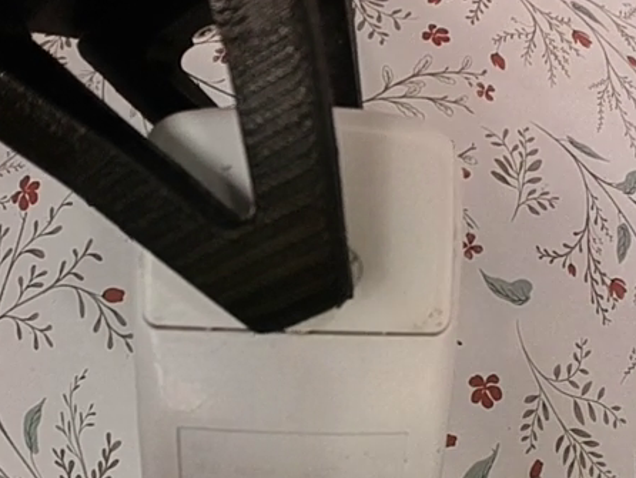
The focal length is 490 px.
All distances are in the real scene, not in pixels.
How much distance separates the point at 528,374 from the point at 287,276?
0.19m

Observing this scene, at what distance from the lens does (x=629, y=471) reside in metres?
0.20

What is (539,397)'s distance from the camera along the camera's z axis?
20.6 centimetres

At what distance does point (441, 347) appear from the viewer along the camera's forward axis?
73mm

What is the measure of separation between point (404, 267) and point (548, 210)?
0.20 metres

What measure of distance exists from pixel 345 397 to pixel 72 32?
0.324 ft

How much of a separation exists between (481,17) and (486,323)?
0.19 meters

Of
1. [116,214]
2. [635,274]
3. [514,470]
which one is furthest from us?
[635,274]

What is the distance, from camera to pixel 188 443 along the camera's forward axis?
72 millimetres

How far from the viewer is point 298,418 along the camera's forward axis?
0.235 feet

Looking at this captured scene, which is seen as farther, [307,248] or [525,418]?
[525,418]

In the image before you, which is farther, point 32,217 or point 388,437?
point 32,217

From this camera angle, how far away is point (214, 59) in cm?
25.7

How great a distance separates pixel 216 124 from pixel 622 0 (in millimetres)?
367

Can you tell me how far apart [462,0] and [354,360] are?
0.28 meters

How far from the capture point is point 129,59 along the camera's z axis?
99 mm

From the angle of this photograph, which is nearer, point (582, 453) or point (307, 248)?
point (307, 248)

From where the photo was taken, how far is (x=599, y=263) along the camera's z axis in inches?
8.95

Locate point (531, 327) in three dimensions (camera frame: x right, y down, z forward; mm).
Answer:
(103, 41, 216)

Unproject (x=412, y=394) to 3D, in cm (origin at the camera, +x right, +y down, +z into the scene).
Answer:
(1.5, 2.4, 7.3)

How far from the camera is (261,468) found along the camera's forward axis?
0.07m

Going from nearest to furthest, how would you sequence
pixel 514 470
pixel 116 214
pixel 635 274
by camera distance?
pixel 116 214 < pixel 514 470 < pixel 635 274

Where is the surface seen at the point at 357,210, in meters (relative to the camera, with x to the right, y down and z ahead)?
(0.006, -0.004, 0.073)
